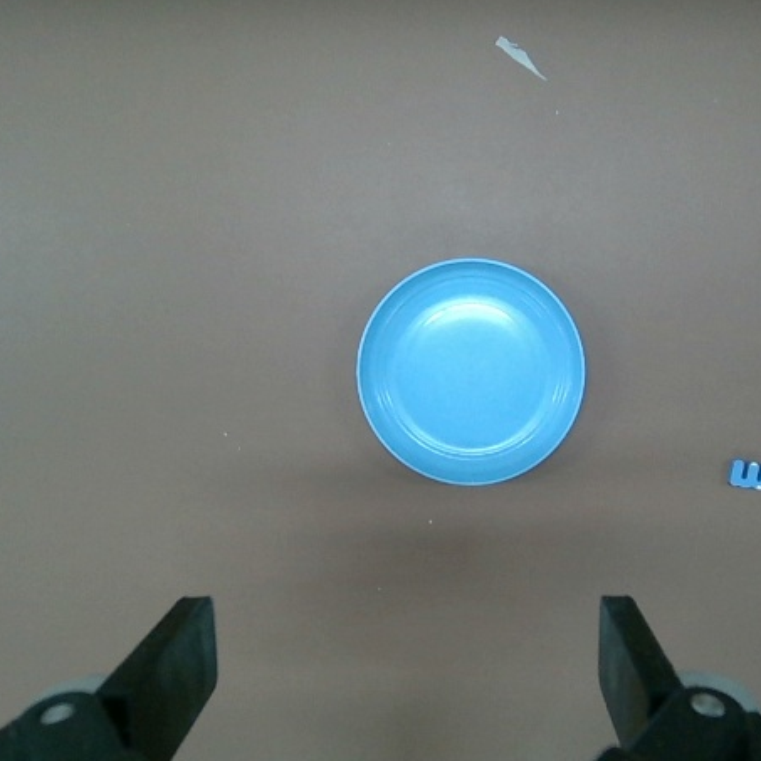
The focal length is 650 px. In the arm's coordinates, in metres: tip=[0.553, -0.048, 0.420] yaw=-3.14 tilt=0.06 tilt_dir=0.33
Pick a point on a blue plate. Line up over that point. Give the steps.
Blue plate: at (469, 365)
Going straight down, the gripper lands at: (464, 384)
Gap right in the image ~ 0.005 m
Gap up in the image ~ 0.017 m
Image right, in the arm's axes = (cos(yaw), sin(yaw)) = (cos(-3.14), sin(-3.14)) = (-1.000, -0.002)
Image up, in the arm's axes = (-sin(yaw), cos(yaw)) = (0.002, -1.000)
Move = gap right * image right + gap up * image up = 0.005 * (-1.000, -0.002) + 0.017 * (0.002, -1.000) = (-0.005, -0.017) m
Target = tip + move = (0.553, -0.048) + (-0.005, -0.017) = (0.548, -0.065) m
Distance to move = sqrt((-0.005)**2 + (-0.017)**2) = 0.018 m
Lined up to begin with (within 0.02 m)? 0.018 < 0.02, so yes
